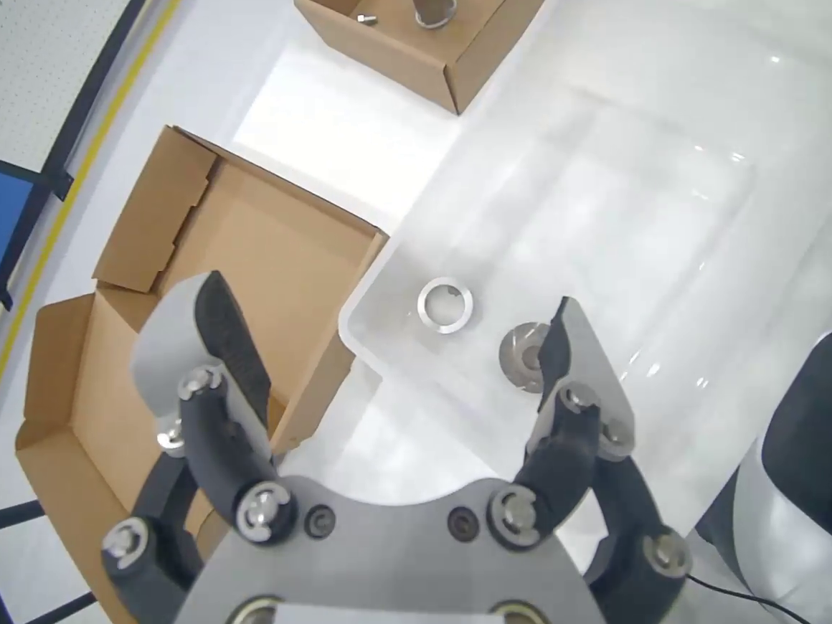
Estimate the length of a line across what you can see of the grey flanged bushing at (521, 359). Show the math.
Physical size: about 5.1 cm
Opposite edges: (518, 387), (525, 323)
Size in the image = sqrt((525 - 518)^2 + (387 - 323)^2) = 64 px
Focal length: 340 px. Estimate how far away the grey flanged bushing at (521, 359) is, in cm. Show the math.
Distance from the camera = focal length * physical size / size in the image = 340 * 5.1 / 64 = 27.1 cm
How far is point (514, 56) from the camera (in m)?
0.300
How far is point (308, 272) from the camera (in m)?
0.361
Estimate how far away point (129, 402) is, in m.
0.363
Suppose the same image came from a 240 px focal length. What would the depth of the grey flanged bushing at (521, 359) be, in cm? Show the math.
Distance from the camera = focal length * physical size / size in the image = 240 * 5.1 / 64 = 19.1 cm
